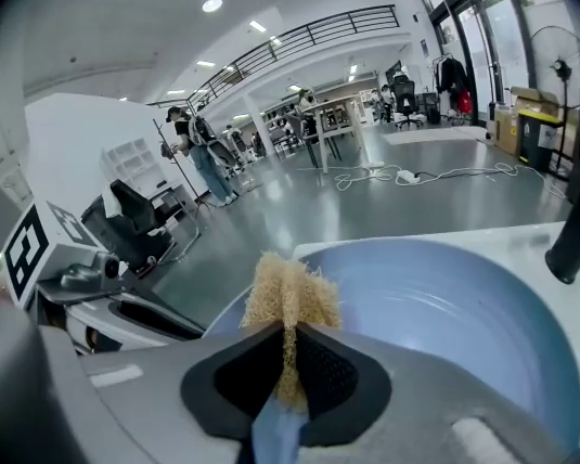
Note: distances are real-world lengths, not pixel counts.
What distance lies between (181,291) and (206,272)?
263 mm

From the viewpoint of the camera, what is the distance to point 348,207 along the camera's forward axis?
44.73 inches

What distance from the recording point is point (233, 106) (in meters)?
4.840

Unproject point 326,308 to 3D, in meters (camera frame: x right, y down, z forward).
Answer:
(0.027, 0.056, 0.112)

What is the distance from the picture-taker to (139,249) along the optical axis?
150.9 centimetres

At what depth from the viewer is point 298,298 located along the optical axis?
0.108m

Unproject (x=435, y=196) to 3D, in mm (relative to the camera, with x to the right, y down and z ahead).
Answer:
(954, -245, 866)

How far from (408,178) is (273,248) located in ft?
3.840

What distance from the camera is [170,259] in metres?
1.674

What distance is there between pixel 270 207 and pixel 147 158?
118.51 inches

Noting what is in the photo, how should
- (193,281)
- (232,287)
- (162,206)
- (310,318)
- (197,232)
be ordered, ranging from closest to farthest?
1. (310,318)
2. (232,287)
3. (193,281)
4. (162,206)
5. (197,232)

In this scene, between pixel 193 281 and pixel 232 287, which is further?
pixel 193 281

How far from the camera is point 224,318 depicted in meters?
0.118

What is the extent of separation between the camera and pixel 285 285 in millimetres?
110

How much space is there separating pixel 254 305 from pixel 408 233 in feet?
2.984

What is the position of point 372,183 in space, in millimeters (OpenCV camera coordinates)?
(688, -410, 1273)

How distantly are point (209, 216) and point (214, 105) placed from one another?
516.0cm

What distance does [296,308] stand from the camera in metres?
0.102

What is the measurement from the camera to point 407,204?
920mm

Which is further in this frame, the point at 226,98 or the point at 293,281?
the point at 226,98

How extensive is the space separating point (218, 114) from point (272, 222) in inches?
240.16

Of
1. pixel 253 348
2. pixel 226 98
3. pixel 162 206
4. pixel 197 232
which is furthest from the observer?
pixel 226 98

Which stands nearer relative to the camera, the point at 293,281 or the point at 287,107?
the point at 293,281
